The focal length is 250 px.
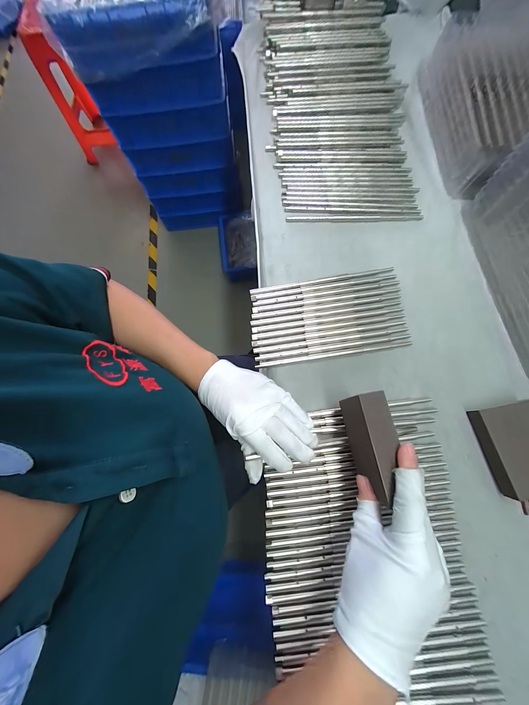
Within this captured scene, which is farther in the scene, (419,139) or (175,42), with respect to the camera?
(175,42)

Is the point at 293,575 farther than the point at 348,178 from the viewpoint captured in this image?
No

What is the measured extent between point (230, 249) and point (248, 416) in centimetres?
104.4

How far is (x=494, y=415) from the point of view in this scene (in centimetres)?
29.2

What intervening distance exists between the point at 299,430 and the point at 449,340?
0.247m

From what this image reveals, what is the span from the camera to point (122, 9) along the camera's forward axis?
2.012ft

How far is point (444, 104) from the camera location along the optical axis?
0.414 m

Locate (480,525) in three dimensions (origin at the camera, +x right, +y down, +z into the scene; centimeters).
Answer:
(24.1, 19.3, 27.8)

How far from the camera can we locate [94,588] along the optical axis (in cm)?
14.1

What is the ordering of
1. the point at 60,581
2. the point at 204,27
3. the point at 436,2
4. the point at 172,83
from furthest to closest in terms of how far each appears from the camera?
the point at 172,83 → the point at 204,27 → the point at 436,2 → the point at 60,581

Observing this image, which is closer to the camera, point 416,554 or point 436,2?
point 416,554

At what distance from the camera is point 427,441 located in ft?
1.000

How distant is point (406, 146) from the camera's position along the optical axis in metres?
0.422

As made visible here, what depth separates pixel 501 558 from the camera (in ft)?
0.897

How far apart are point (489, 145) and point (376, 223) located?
0.596ft

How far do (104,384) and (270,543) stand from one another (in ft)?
0.789

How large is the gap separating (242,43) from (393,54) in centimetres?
30.1

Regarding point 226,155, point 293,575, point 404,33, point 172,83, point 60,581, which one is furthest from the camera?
point 226,155

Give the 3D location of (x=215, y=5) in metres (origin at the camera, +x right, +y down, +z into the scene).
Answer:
(-0.126, -0.889, 0.639)

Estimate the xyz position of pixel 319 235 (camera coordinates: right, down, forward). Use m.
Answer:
(0.086, -0.181, 0.388)

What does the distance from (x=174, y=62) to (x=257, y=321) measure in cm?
88.5

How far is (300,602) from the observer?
26.1 centimetres

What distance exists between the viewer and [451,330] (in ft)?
1.140
